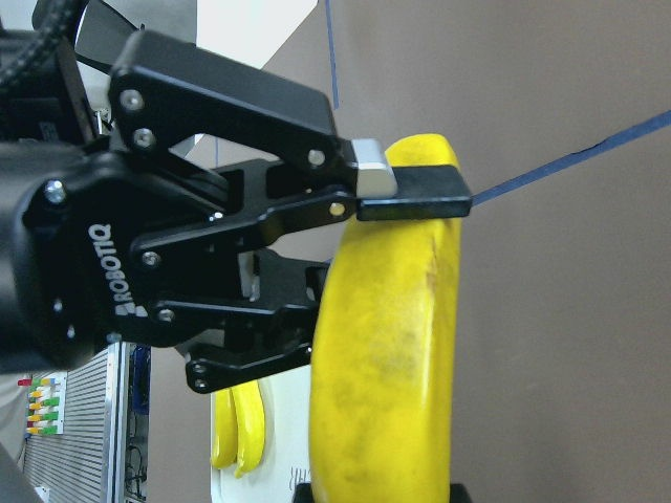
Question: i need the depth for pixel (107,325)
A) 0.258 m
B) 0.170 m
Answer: B

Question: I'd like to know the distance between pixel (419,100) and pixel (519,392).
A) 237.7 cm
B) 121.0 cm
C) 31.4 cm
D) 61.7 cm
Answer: C

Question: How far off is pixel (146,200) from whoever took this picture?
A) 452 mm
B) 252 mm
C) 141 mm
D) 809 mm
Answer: C

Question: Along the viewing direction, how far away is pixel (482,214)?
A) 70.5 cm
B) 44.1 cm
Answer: B

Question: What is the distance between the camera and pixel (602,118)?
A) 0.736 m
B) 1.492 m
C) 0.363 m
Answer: C

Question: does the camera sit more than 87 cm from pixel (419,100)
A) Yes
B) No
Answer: B

